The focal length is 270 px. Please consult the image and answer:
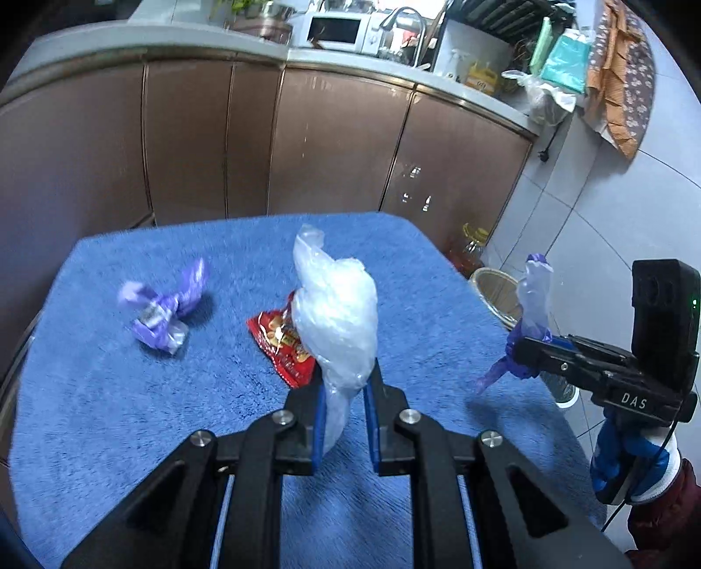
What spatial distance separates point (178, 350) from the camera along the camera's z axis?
0.202 meters

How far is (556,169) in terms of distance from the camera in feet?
1.813

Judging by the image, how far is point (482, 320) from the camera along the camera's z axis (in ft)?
1.026

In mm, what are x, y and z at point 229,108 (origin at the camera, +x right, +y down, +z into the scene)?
(-303, -480, 521)

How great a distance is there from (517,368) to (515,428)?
102 mm

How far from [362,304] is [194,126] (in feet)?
1.992

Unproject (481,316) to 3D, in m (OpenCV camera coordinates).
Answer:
(0.175, 0.029, 0.318)

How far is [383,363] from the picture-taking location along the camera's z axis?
241 millimetres

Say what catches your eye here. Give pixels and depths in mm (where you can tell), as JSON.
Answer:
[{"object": "clear plastic wad", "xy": [337, 315]}, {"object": "red wrapper", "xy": [280, 345], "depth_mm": 220}, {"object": "blue plush tabletop", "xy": [109, 415]}]

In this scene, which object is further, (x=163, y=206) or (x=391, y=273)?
(x=163, y=206)

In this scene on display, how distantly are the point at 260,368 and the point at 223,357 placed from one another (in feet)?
0.114

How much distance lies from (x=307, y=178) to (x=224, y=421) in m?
0.922

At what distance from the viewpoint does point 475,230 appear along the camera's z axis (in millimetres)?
868

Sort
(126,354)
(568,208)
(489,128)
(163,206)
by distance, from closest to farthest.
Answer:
(126,354), (163,206), (568,208), (489,128)

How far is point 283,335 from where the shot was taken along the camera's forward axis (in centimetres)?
22.6

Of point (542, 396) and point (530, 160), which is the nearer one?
point (542, 396)

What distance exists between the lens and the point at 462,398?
0.741 ft

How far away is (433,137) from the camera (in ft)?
2.452
